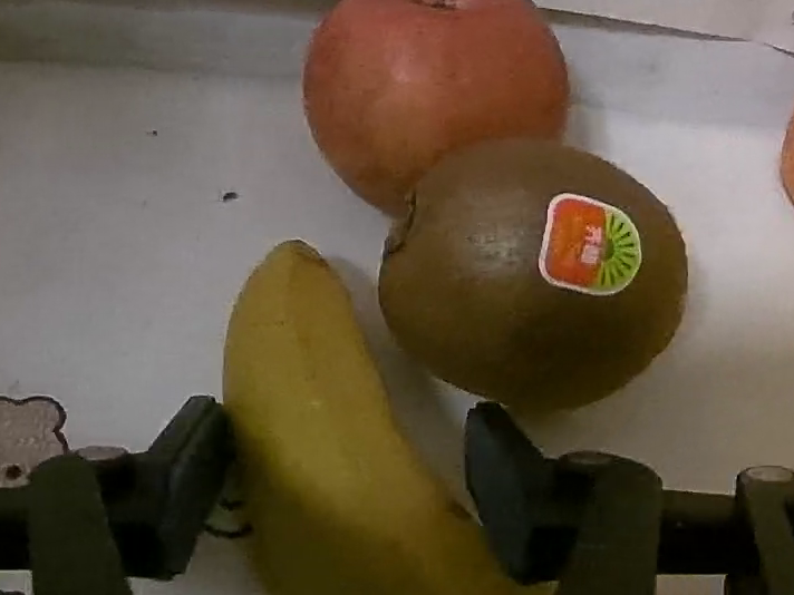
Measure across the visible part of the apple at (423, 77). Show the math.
Real size ≈ 6.3 cm
Edge pixels: (311, 130), (545, 21)
Size in the image = √((545 − 311)² + (130 − 21)²) = 258 px
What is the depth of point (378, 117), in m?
0.19
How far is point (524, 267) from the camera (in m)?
0.15
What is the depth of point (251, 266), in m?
0.20
